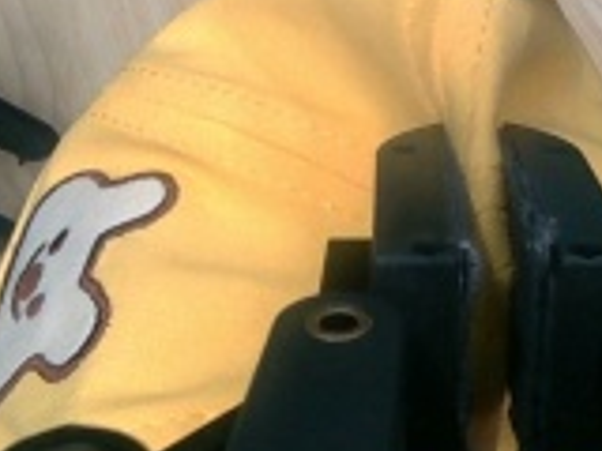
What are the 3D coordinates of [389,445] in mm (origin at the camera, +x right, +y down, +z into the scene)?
(6, 16, 59)

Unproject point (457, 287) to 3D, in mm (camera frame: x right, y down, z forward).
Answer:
(15, 6, 77)

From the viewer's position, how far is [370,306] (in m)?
0.074

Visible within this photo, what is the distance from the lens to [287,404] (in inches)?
2.49

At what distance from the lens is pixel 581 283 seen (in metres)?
0.075

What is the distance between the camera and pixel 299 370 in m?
0.067

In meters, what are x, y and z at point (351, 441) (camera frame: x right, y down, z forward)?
(0.004, 0.015, 0.059)

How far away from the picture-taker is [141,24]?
449 mm

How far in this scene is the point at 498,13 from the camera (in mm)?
107

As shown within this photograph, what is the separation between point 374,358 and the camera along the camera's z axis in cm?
6.7

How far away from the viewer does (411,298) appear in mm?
78

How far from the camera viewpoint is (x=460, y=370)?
8.0 cm
